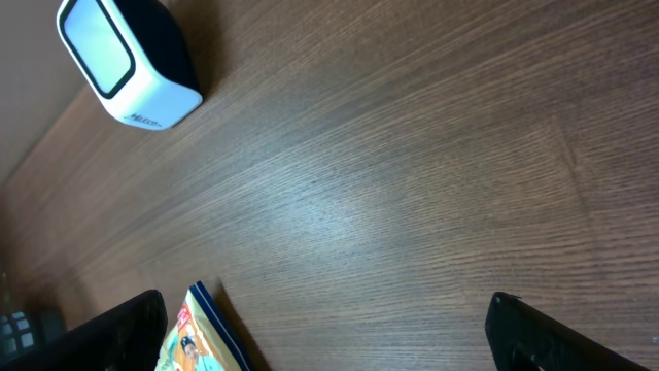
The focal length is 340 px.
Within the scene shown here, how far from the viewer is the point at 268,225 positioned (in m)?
0.306

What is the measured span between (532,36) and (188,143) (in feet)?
1.051

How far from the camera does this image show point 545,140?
0.187 m

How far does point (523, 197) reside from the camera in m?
0.194

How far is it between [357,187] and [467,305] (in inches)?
4.30

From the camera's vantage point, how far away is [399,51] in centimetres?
22.8

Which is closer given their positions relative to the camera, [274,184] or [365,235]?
[365,235]

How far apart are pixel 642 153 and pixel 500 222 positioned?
0.243 feet

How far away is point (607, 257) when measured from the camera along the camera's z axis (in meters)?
0.175

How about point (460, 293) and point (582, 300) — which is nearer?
point (582, 300)

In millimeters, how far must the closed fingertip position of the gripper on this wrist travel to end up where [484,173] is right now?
153

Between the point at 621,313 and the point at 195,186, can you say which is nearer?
the point at 621,313

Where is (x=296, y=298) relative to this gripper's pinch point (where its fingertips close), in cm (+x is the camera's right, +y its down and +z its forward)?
(-2.7, 6.5, 20.0)

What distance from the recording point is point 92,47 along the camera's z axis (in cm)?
30.5

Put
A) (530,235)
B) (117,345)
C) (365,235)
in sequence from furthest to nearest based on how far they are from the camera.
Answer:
(365,235)
(530,235)
(117,345)

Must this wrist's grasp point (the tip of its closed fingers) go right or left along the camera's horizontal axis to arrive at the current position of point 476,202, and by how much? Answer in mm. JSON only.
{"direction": "right", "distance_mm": 94}

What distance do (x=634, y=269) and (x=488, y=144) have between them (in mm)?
96

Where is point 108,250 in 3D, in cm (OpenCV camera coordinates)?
(-31.8, 9.7, 48.4)

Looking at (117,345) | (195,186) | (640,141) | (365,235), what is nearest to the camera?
(117,345)

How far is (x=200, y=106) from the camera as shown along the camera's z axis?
13.59 inches

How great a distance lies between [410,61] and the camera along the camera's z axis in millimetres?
224

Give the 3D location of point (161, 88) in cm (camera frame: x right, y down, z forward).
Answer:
(-14.9, -8.7, 29.9)

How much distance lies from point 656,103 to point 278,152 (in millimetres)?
241

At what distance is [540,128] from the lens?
18.7 centimetres

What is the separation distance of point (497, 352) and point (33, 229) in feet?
2.770

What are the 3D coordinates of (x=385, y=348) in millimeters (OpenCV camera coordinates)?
(45, 124, 251)

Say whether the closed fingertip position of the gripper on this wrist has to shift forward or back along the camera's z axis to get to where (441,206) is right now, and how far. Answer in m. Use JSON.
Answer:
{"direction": "forward", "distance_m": 0.126}
